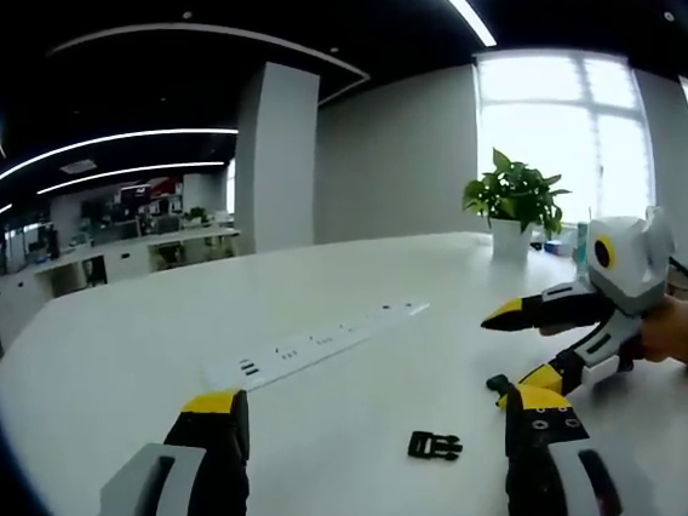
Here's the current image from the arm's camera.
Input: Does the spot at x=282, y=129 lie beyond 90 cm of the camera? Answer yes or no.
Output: yes
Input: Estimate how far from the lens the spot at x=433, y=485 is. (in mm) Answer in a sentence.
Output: Along the camera's viewing axis, the spot at x=433, y=485 is 89 mm out.
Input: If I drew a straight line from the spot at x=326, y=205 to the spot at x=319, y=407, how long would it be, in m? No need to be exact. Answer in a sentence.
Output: In the real scene, the spot at x=326, y=205 and the spot at x=319, y=407 are separated by 3.49 m, point to point.
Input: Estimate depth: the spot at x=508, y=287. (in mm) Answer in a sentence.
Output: Along the camera's viewing axis, the spot at x=508, y=287 is 414 mm out.
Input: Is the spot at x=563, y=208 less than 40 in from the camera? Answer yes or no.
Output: no
